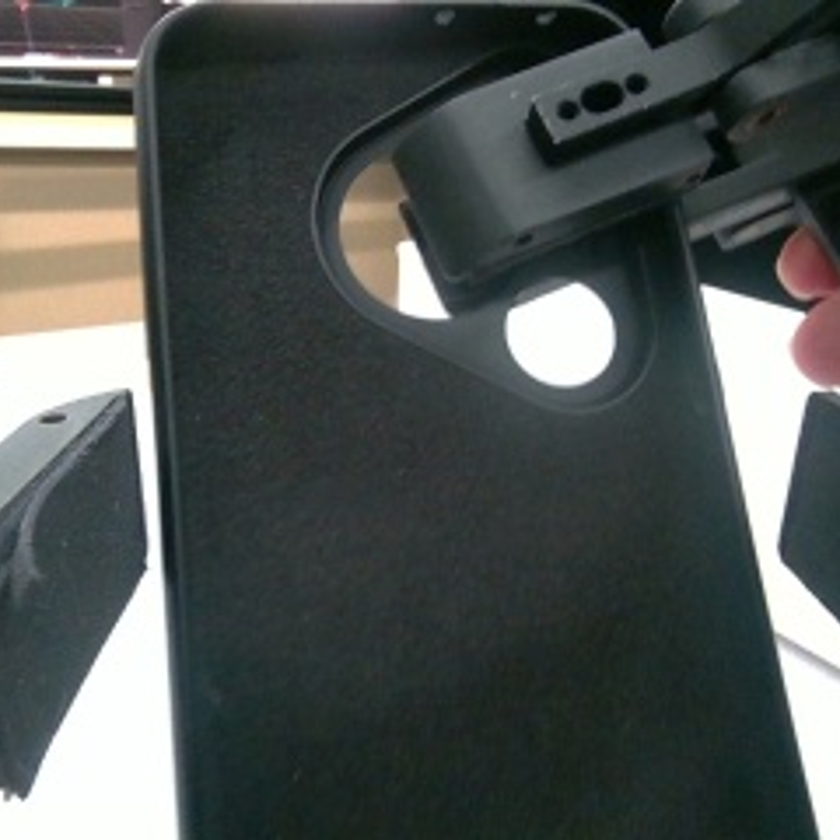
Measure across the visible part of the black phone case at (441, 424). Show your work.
True size ≈ 7.4 cm
Opposite edges: (160, 442), (719, 407)
Size in the image = √((719 − 160)² + (442 − 407)²) = 560 px
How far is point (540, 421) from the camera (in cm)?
10.0
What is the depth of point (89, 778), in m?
0.20
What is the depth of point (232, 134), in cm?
10.5
